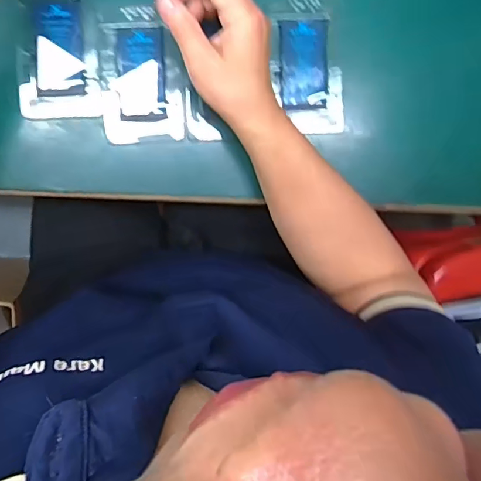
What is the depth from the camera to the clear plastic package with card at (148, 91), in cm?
43.9
